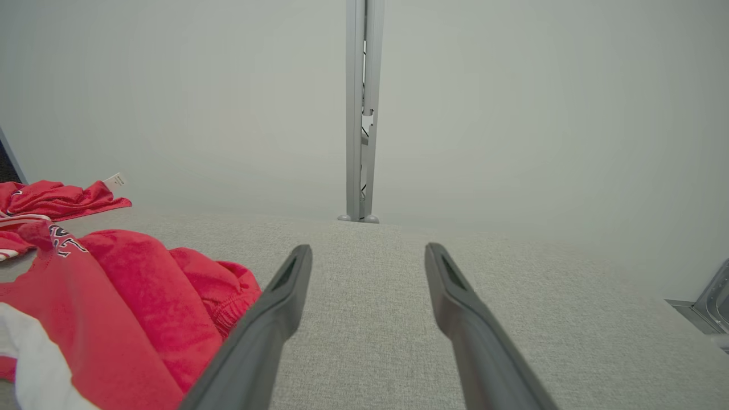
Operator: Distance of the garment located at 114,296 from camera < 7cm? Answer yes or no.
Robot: no
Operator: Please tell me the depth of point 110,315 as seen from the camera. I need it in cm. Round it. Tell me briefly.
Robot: 16cm.
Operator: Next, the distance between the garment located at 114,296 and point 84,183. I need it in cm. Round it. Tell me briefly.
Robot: About 89cm apart.
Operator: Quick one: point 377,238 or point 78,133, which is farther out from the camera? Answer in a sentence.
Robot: Point 78,133 is the farther one.
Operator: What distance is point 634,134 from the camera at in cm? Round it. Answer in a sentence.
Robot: It's 57cm away.
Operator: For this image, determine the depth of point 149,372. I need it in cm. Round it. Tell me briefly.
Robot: Estimated at 14cm.
